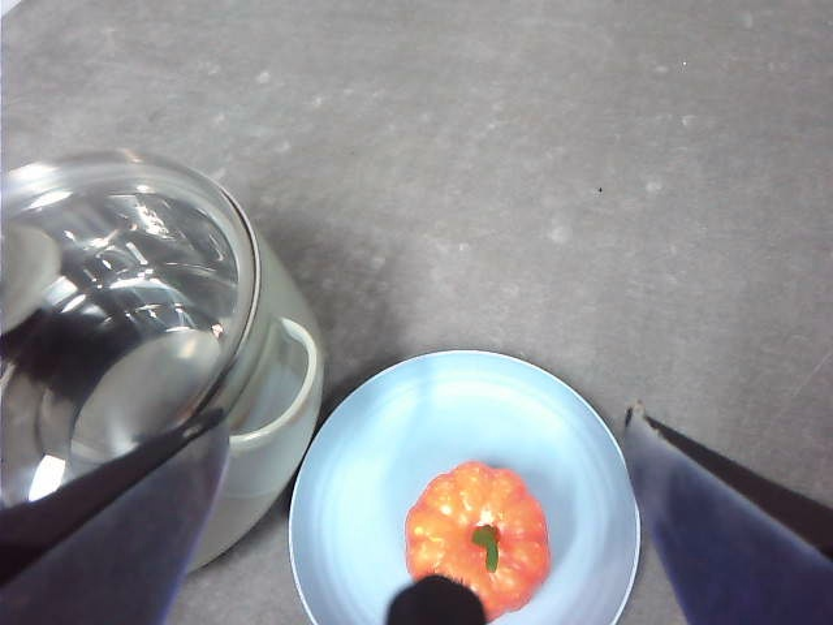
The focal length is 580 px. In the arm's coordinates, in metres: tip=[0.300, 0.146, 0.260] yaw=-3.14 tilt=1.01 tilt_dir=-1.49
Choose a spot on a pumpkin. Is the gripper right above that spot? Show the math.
Pumpkin: at (475, 537)
Where the gripper would land: (463, 592)
Error right in the image ≈ 0.007 m
Error up in the image ≈ 0.024 m
Image right, in the arm's axes = (cos(yaw), sin(yaw)) = (cos(-3.14), sin(-3.14)) = (-1.000, -0.002)
Image up, in the arm's axes = (-sin(yaw), cos(yaw)) = (0.002, -1.000)
Move = error right × image right + error up × image up = 0.007 × (-1.000, -0.002) + 0.024 × (0.002, -1.000) = (-0.007, -0.024) m
Goal = tip + move = (0.300, 0.146) + (-0.007, -0.024) = (0.293, 0.122) m
Distance to move = √((-0.007)² + (-0.024)²) = 0.025 m
Lined up (within 0.02 m)? 0.025 ≥ 0.02, so no
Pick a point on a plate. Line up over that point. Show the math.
Plate: at (378, 482)
Where the gripper would land: (463, 592)
Error right in the image ≈ -0.054 m
Error up in the image ≈ 0.073 m
Image right, in the arm's axes = (cos(yaw), sin(yaw)) = (cos(-3.14), sin(-3.14)) = (-1.000, -0.002)
Image up, in the arm's axes = (-sin(yaw), cos(yaw)) = (0.002, -1.000)
Move = error right × image right + error up × image up = -0.054 × (-1.000, -0.002) + 0.073 × (0.002, -1.000) = (0.054, -0.073) m
Goal = tip + move = (0.300, 0.146) + (0.054, -0.073) = (0.354, 0.073) m
Distance to move = √(0.054² + (-0.073)²) = 0.091 m
Lined up before the move (within 0.02 m)? 0.091 ≥ 0.02, so no
